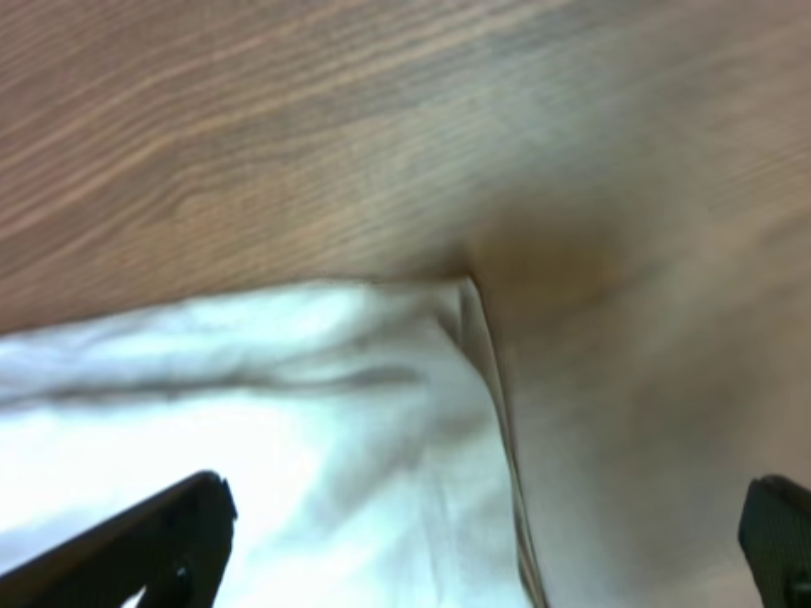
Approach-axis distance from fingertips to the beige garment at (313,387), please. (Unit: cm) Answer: The beige garment at (313,387): 10.1 centimetres.
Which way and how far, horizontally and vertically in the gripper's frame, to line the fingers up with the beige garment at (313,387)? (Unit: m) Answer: It's 0.066 metres left and 0.044 metres down in the gripper's frame.
